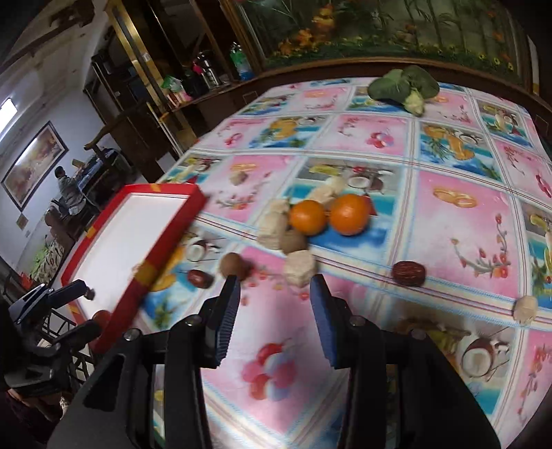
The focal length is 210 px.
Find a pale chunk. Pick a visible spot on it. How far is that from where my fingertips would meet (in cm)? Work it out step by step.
Where the fingertips would meet: pixel (275, 286), depth ≈ 12.9 cm
Pale chunk: pixel (299, 268), depth ≈ 15.4 cm
Ahead = object depth - fingertip depth = 15.4 - 12.9 = 2.5 cm
Right of the fingertips ≈ 1.8 cm
Down from the fingertips ≈ -0.7 cm
Straight-line distance = √(ahead² + right² + down²) = √(2.5² + 1.8² + (-0.7)²) = 3.2 cm
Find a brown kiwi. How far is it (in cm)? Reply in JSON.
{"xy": [234, 264], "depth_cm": 17.1}
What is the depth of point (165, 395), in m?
0.039
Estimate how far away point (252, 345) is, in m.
0.141
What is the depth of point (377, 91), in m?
0.304
